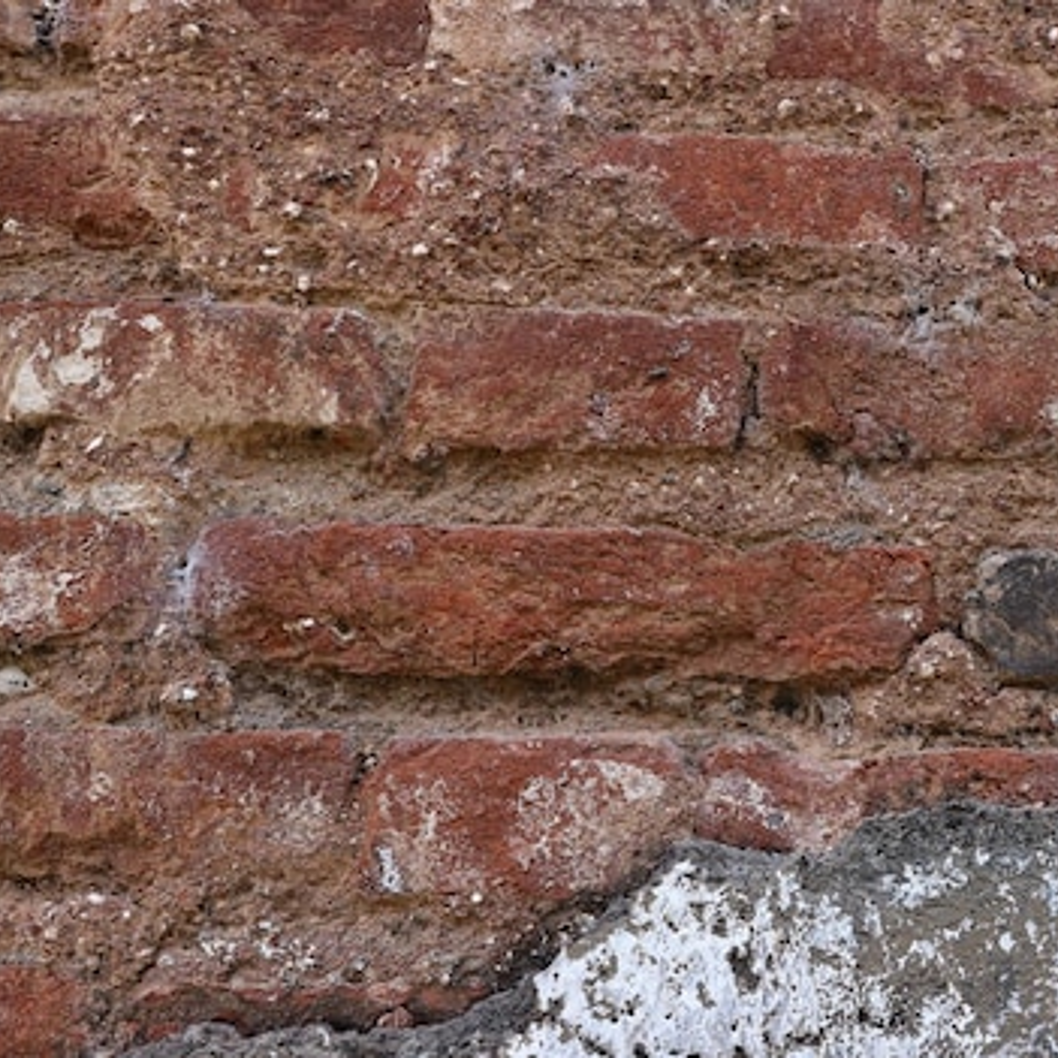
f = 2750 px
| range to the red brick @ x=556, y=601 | 104.7cm |
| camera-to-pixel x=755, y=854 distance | 103.6cm |
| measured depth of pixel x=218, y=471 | 105.6cm |
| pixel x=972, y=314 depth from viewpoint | 108.7cm |
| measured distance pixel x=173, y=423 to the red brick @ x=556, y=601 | 16.2cm |
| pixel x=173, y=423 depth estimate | 105.2cm |
